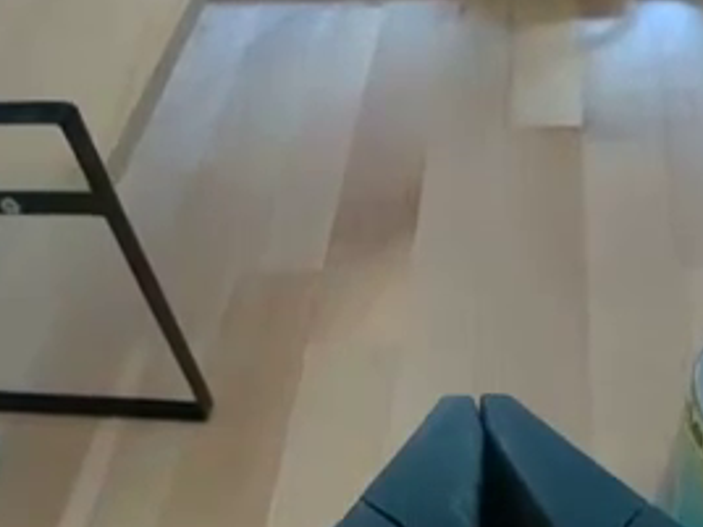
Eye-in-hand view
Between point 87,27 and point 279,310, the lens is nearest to point 87,27.
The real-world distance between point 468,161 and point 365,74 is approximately 0.114 meters.
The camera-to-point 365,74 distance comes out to 0.579 meters.
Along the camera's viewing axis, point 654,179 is 0.478 meters out.
